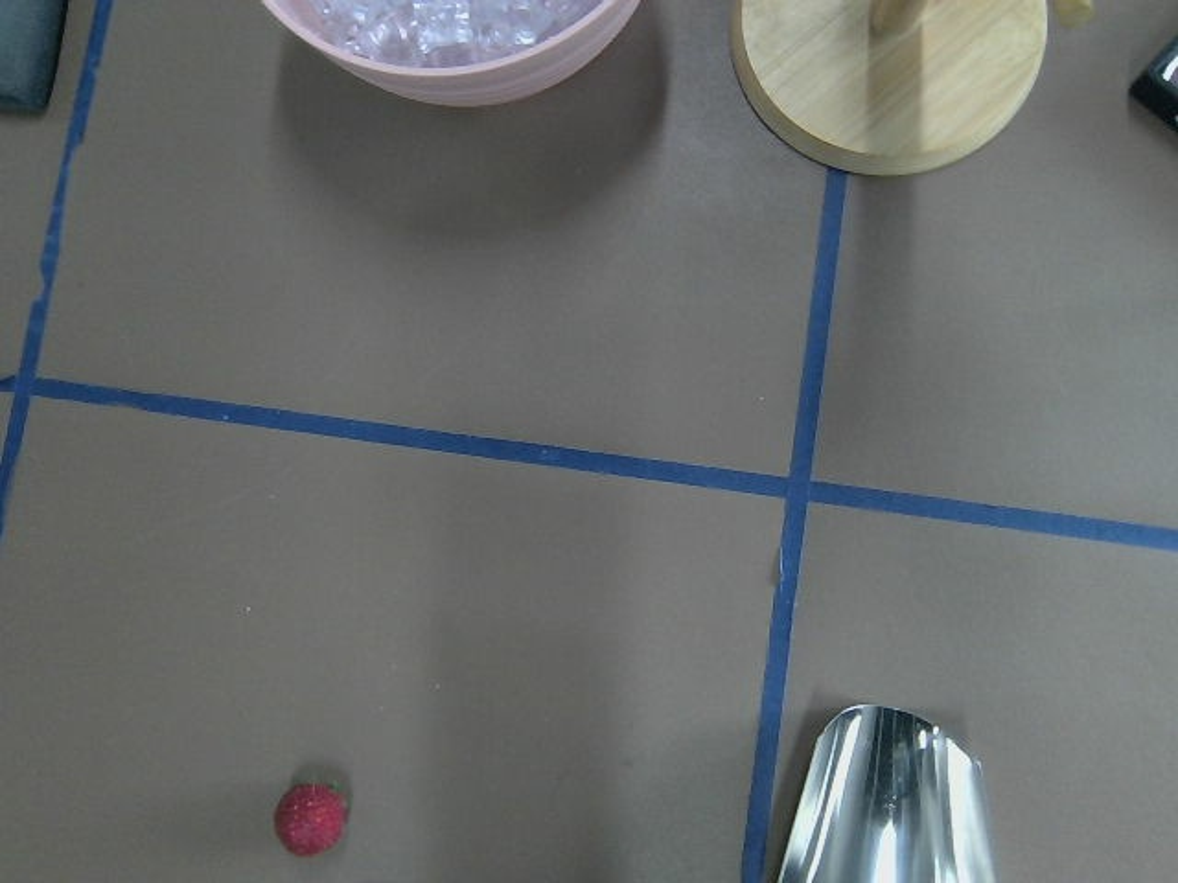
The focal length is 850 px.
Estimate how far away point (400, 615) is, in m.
0.415
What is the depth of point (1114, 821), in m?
0.379
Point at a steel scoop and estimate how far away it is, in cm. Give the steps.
Position in the image: (893, 799)
Edge pixels: (803, 793), (983, 793)
Apparent size = 983 − 803 = 180 px
True size ≈ 7.9 cm
Distance = focal length × true size ÷ apparent size = 850 × 7.9 ÷ 180 = 37.3 cm
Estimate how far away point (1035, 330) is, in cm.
40.3
